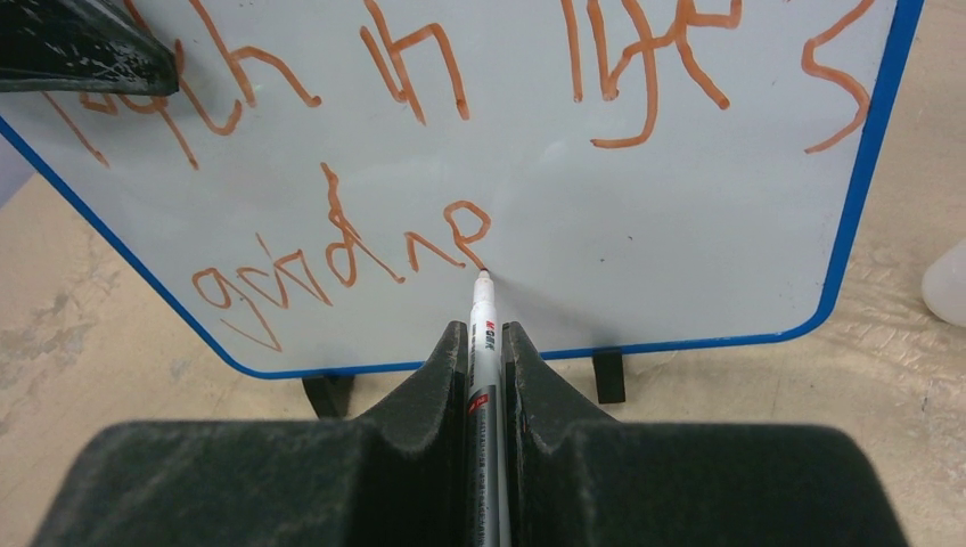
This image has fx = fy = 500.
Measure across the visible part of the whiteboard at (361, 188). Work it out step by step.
Physical span ≈ 30.3 cm
Edges: (57, 188), (866, 188)
Apparent span = 866 - 57 = 809 px
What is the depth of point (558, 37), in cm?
14.0
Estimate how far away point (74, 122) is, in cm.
17.5
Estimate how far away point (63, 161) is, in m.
0.188
